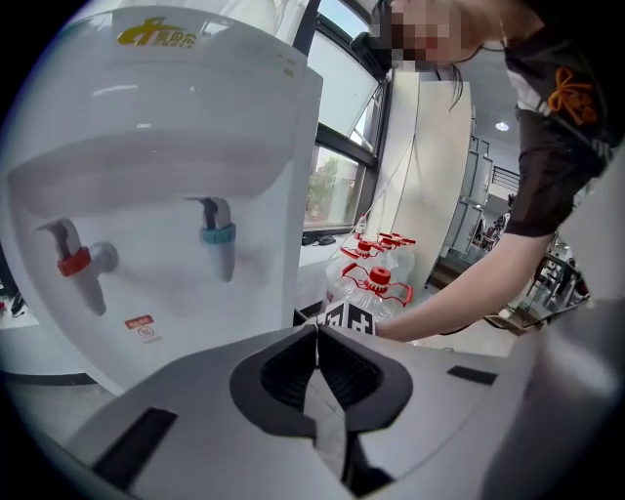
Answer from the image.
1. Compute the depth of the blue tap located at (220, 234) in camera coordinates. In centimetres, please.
Around 10.6 centimetres
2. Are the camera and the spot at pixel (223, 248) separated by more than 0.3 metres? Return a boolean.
False
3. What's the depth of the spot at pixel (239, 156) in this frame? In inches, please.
Around 3.6 inches
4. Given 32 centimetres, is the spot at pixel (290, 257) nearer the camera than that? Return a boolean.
True
